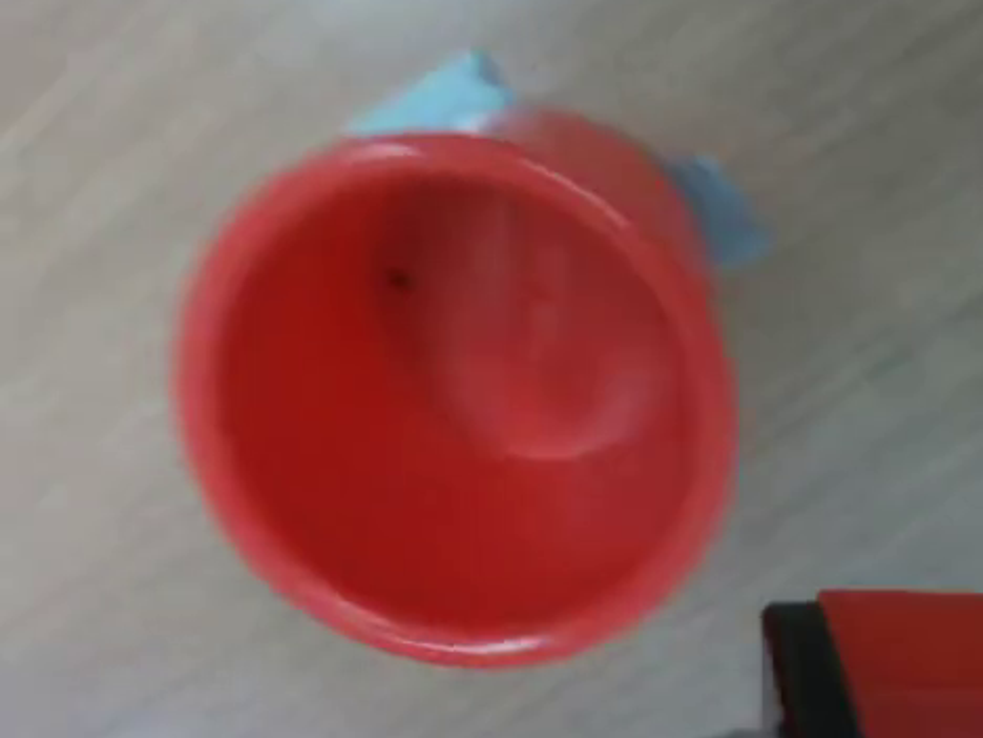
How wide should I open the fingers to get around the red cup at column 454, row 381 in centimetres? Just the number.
9

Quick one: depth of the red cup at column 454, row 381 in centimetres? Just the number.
29

